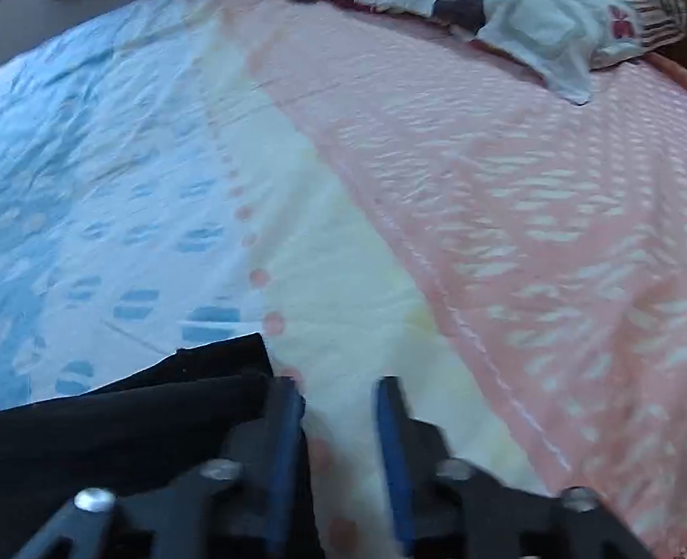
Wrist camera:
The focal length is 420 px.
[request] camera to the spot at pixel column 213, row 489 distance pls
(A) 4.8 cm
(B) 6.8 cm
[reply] (B) 6.8 cm
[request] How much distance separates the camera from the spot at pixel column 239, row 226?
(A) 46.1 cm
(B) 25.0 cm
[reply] (B) 25.0 cm
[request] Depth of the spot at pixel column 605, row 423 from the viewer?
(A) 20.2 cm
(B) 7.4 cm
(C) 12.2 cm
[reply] (C) 12.2 cm
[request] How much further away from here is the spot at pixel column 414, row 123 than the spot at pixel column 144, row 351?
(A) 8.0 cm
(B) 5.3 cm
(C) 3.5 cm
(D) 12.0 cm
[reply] (D) 12.0 cm
